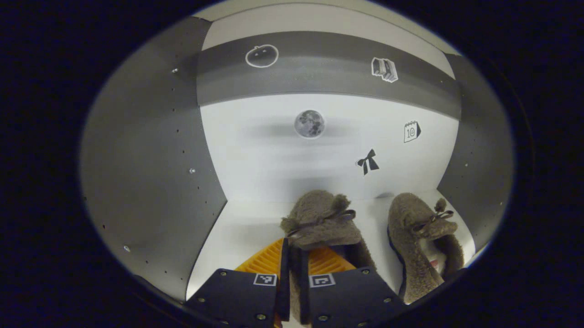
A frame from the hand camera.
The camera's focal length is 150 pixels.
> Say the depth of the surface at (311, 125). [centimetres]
19.2 centimeters.
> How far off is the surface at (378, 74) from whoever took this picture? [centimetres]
14.0 centimeters.
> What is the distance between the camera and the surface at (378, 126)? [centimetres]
18.7 centimeters.
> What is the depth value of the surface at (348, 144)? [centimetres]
20.6 centimeters.
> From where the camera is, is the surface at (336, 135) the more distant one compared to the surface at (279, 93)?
Yes.
